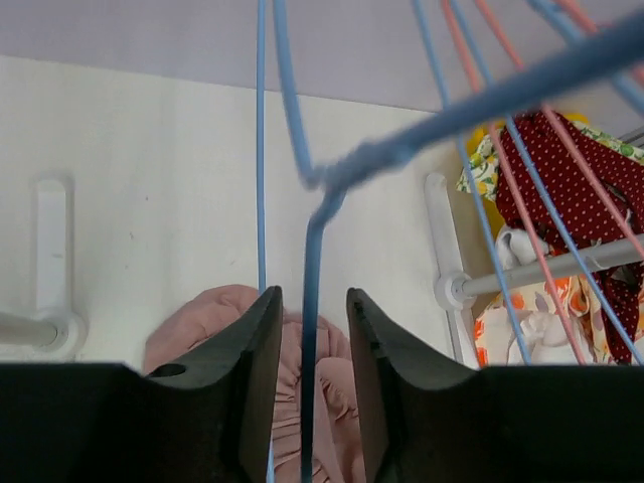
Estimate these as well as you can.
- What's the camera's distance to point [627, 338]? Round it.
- 52cm
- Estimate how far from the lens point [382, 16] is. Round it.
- 46cm
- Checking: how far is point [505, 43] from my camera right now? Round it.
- 50cm
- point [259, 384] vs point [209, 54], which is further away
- point [209, 54]
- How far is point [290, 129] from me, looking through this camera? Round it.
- 58cm
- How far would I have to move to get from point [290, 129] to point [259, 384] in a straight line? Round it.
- 54cm
